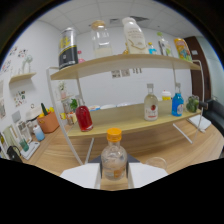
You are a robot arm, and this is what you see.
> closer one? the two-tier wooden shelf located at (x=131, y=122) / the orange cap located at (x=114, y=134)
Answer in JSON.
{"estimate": "orange cap"}
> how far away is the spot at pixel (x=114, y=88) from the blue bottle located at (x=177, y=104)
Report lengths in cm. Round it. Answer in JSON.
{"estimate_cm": 185}
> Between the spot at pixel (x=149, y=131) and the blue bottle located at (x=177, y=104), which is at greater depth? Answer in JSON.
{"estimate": "spot at pixel (x=149, y=131)"}
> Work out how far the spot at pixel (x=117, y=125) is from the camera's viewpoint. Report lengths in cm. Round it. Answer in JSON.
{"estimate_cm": 23}
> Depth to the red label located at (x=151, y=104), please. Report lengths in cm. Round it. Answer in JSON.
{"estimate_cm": 20}
